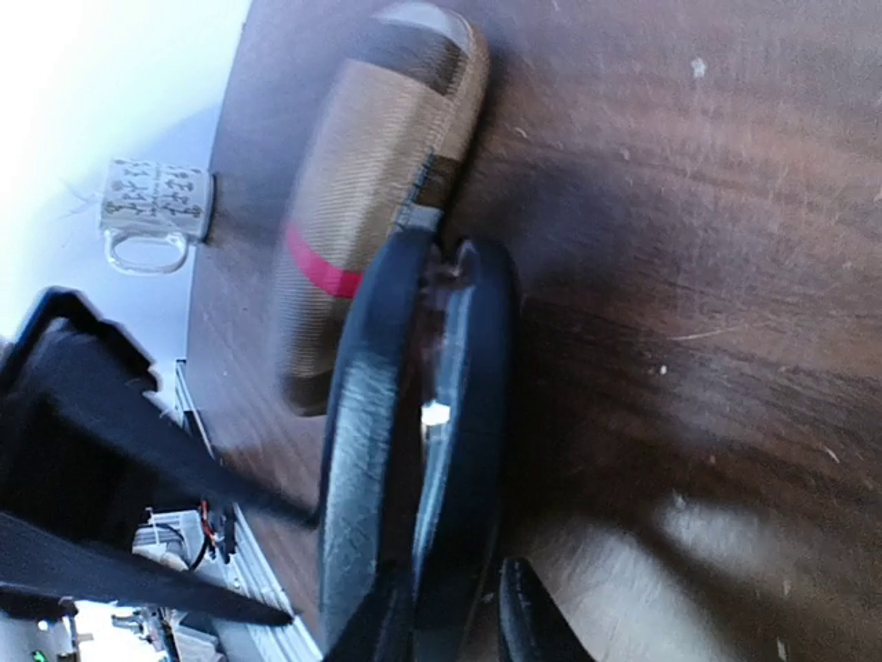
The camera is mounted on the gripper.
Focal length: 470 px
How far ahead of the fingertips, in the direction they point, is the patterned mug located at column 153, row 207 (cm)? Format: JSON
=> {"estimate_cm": 33.7}
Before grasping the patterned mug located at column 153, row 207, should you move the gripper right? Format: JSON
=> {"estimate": false}
